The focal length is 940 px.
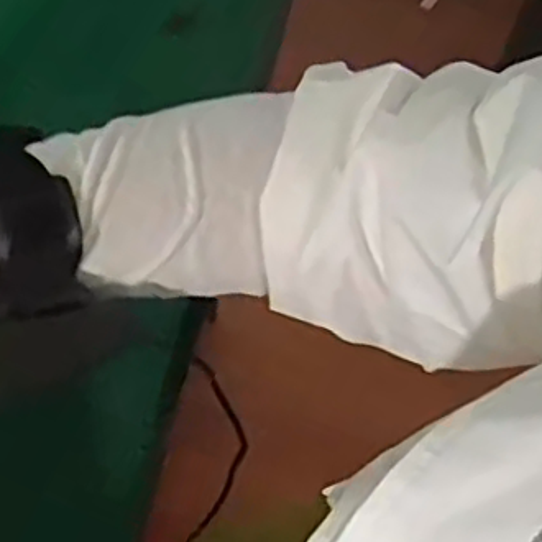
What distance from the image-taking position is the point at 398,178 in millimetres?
355

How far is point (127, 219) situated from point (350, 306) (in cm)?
10.0

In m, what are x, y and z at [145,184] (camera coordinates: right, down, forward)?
(-0.050, -0.034, 0.369)

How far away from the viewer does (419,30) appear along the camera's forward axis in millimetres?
1578

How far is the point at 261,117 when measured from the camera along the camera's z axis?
39.3 centimetres

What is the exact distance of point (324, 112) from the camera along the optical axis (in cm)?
38.6

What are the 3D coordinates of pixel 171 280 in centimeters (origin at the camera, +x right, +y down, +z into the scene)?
(-4.2, 0.4, 39.7)

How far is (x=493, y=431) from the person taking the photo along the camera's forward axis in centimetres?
26.2

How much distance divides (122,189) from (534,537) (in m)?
0.198

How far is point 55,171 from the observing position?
0.355 metres

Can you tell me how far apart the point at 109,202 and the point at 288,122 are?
0.259 ft

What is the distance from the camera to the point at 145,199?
14.49 inches

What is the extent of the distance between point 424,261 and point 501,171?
0.042m

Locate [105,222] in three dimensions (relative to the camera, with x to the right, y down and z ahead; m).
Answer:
(-0.065, -0.019, 0.365)

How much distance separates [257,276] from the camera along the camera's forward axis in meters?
0.407

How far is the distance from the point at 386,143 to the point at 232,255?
0.080 metres

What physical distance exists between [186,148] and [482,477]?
17.8 cm

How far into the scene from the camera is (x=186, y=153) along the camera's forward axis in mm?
373
